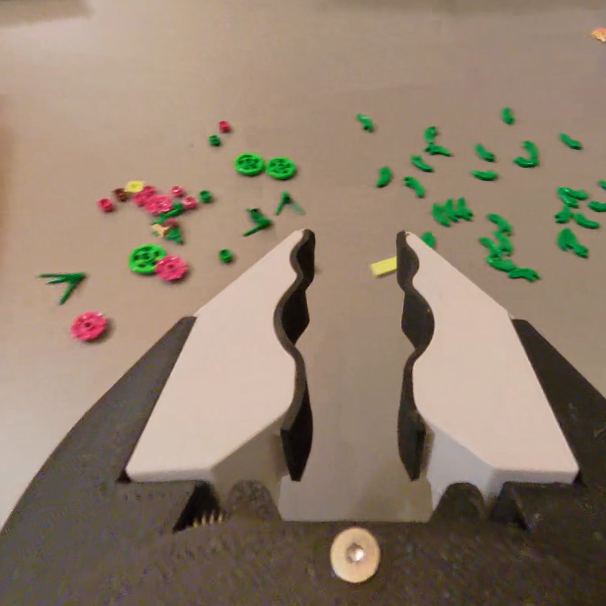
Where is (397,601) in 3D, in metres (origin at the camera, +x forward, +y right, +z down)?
(0.048, 0.011, 0.033)

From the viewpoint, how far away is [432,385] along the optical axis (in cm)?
7.6

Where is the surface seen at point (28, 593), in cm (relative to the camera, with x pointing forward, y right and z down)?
(5.8, -3.2, 3.5)

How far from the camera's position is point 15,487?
190mm

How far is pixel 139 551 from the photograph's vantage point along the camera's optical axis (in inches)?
2.37

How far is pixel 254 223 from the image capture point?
0.831ft

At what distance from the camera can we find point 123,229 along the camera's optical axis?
250mm

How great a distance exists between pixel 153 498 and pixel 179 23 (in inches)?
15.71

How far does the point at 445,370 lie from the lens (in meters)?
0.08

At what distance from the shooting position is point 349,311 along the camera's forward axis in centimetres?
22.5

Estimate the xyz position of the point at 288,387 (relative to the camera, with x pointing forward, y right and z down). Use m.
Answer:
(0.079, -0.002, 0.015)

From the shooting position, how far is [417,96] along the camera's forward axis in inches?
12.43

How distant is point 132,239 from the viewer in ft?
0.81
